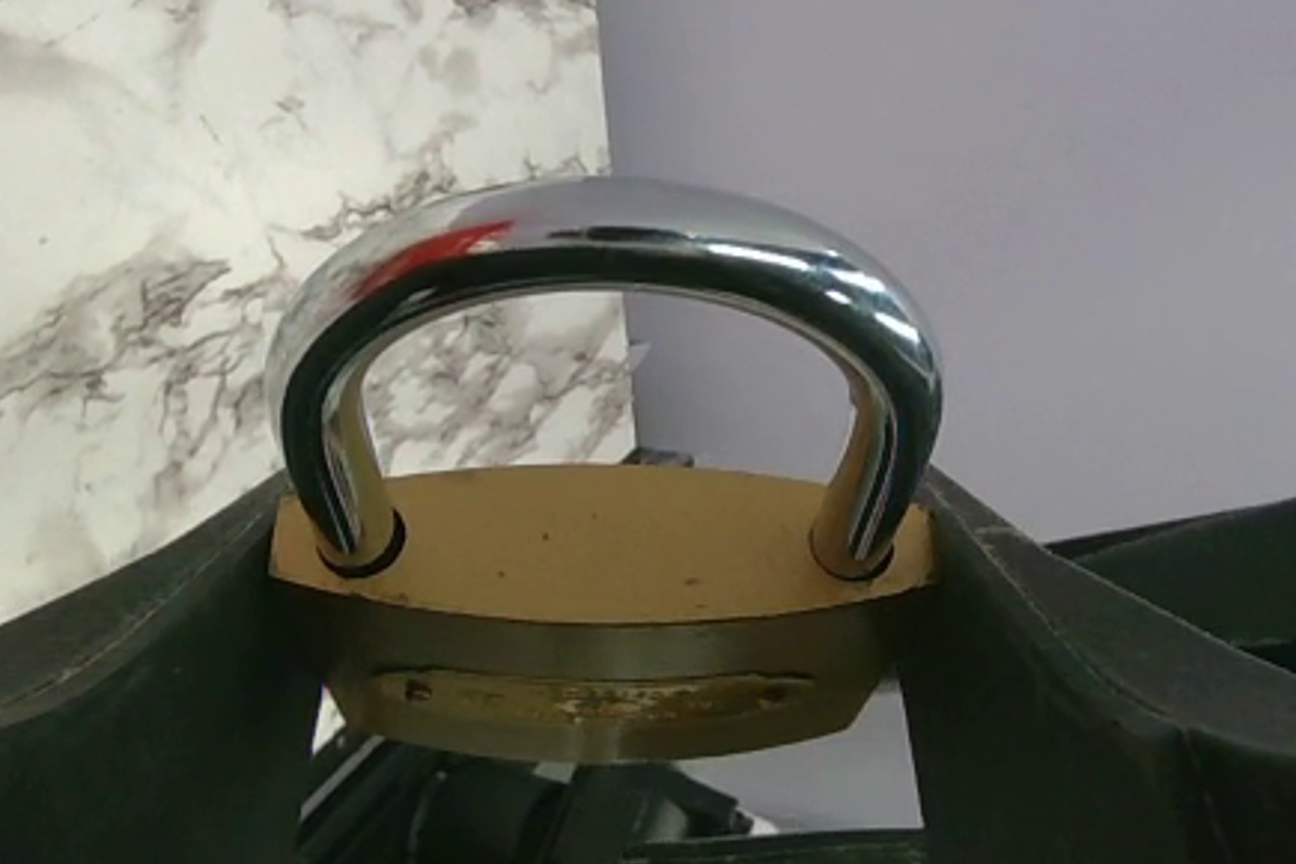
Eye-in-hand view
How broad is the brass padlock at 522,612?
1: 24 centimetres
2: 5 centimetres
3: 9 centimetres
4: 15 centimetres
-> 2
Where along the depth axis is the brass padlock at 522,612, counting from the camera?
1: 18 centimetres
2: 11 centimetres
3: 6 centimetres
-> 2
